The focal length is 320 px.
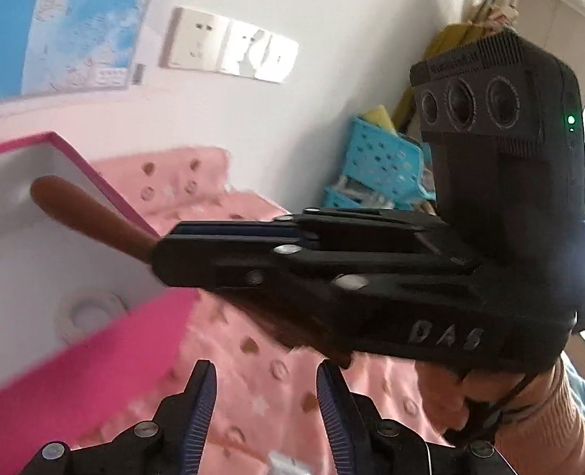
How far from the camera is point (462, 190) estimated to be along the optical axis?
125mm

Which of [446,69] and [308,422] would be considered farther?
[308,422]

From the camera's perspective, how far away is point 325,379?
101 mm

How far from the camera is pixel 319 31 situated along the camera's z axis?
52.3 cm

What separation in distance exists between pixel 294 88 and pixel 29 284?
539mm

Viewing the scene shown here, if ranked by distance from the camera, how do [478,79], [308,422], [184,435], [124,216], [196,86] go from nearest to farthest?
[184,435] < [478,79] < [124,216] < [308,422] < [196,86]

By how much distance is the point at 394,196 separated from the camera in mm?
823

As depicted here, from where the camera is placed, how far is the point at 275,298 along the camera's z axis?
0.091 m

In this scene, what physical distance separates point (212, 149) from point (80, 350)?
1.353ft

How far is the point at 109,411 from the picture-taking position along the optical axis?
0.164 meters

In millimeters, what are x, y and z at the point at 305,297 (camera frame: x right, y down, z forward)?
(4, 16, 83)

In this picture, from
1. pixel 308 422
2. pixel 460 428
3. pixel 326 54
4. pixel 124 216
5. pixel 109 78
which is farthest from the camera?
pixel 326 54

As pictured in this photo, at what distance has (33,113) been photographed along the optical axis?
23.6 centimetres

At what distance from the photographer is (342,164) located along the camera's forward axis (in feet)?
3.095

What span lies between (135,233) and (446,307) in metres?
0.099

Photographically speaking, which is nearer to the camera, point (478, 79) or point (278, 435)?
point (478, 79)

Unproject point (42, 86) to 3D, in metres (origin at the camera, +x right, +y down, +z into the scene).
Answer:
(-0.245, -0.169, 0.228)

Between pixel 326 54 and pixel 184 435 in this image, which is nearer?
pixel 184 435

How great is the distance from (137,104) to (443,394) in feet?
1.375

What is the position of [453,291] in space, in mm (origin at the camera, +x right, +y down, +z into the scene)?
(46, 14, 83)

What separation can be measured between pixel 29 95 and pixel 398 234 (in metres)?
0.351

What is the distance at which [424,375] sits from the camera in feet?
0.455

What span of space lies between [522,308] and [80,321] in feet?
0.916
